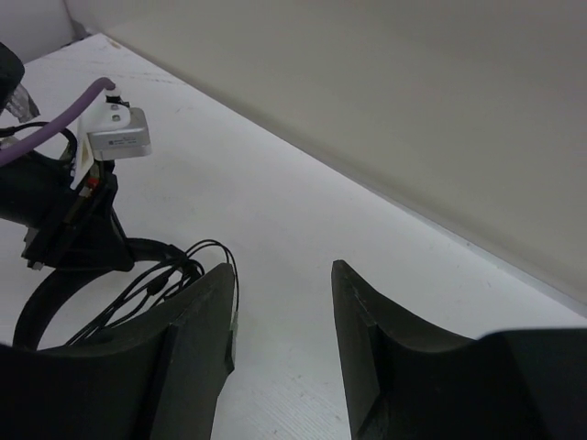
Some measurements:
Of the spot at pixel (x=312, y=181) and the spot at pixel (x=266, y=378), the one with the larger depth is the spot at pixel (x=312, y=181).
From where the picture was taken, the spot at pixel (x=150, y=339) is about 7.2 centimeters away.
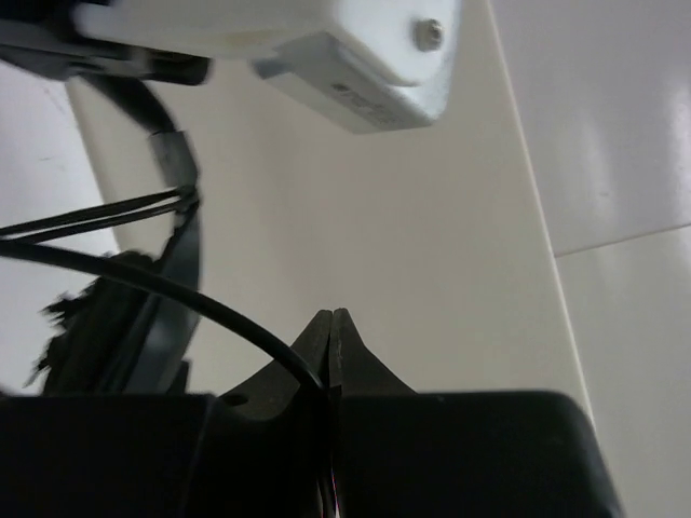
Of the spot at pixel (x=673, y=298) and the spot at pixel (x=80, y=15), the one with the larger depth is the spot at pixel (x=673, y=298).
From where the picture was taken, the spot at pixel (x=59, y=95) is about 55.3 centimeters away.
